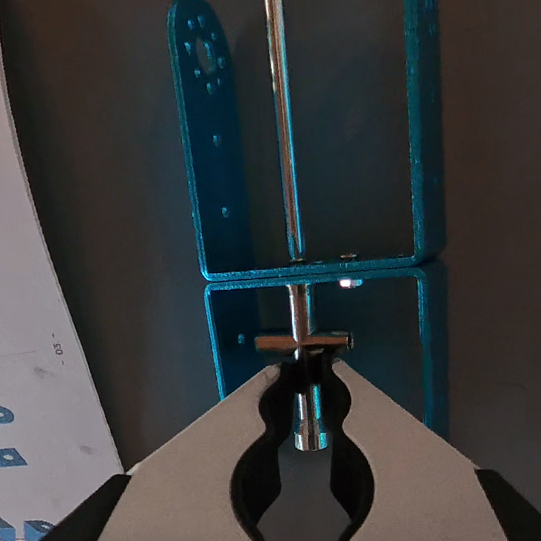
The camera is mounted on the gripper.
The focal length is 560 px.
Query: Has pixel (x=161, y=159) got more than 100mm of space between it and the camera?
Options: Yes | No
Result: Yes
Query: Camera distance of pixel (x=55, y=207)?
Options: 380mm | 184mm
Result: 184mm
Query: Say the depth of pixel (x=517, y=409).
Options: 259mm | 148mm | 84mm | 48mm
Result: 148mm
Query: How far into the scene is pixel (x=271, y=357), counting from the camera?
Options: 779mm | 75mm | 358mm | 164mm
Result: 164mm
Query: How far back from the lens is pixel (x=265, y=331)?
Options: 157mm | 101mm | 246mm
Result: 157mm
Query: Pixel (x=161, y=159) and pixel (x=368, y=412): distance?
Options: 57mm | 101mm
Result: 101mm
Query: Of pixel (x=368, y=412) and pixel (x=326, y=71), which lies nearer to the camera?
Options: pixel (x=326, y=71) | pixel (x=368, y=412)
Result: pixel (x=368, y=412)
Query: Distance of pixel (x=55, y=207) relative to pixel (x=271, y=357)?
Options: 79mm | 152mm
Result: 79mm
